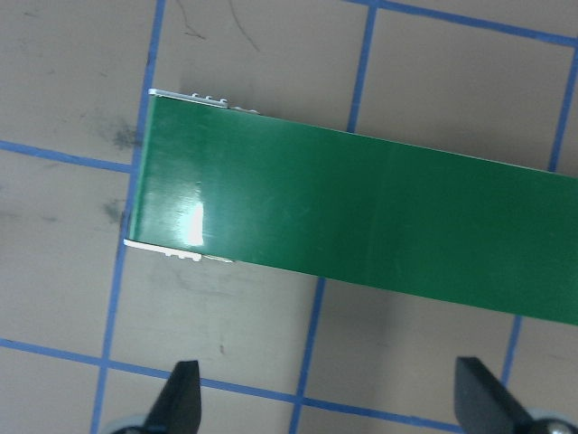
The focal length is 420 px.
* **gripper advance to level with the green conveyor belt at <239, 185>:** 10.7in.
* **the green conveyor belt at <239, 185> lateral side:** Left.
